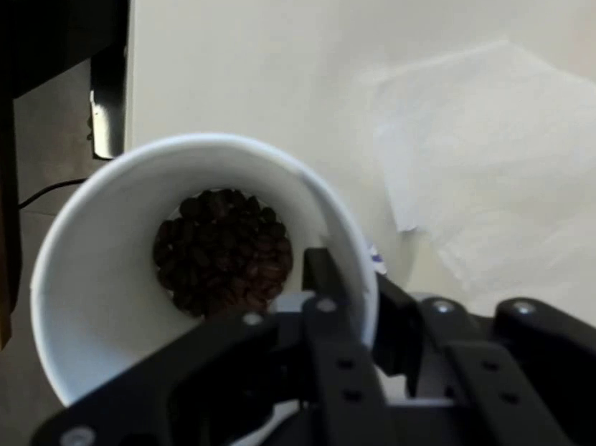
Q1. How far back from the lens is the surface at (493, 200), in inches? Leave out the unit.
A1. 15

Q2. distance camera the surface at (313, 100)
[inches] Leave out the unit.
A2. 13

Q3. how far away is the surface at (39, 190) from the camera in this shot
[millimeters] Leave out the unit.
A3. 1192

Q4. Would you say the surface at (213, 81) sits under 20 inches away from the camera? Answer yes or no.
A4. yes

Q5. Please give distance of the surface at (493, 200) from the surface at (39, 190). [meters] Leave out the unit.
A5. 1.11

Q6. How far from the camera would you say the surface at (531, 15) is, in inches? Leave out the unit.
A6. 13

